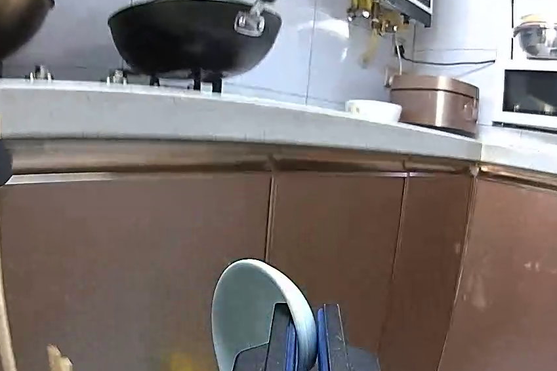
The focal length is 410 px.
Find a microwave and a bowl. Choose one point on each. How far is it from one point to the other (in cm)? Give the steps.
Microwave: pixel (542, 95), depth ≈ 119.4 cm
Bowl: pixel (389, 109), depth ≈ 119.9 cm
Difference in the image plane ≈ 57.6 cm
Depth difference = 119.9 − 119.4 = 0.5 cm
Straight-line distance = √(difference in the image plane² + depth difference²) = √(57.6² + 0.5²) = 57.6 cm
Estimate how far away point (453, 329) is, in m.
0.951
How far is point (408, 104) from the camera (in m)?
1.292
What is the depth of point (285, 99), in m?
1.184
